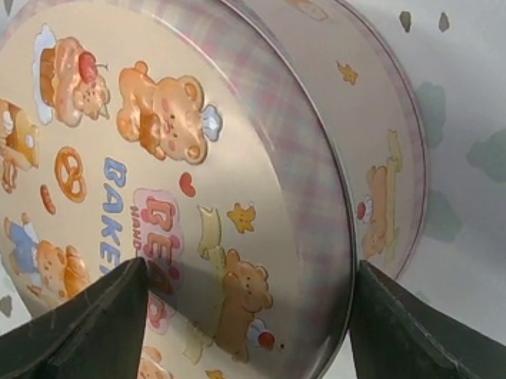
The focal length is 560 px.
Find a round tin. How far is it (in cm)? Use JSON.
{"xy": [212, 129], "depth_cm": 12.2}
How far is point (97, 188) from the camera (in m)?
0.152
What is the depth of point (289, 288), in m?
0.124
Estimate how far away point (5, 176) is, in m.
0.179
